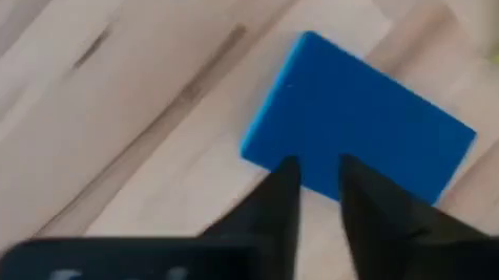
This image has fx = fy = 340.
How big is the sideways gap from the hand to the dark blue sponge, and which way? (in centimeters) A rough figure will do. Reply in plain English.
Roughly 1 centimetre to the right for the dark blue sponge.
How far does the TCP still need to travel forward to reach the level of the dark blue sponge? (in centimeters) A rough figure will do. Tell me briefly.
About 5 centimetres along the axis.
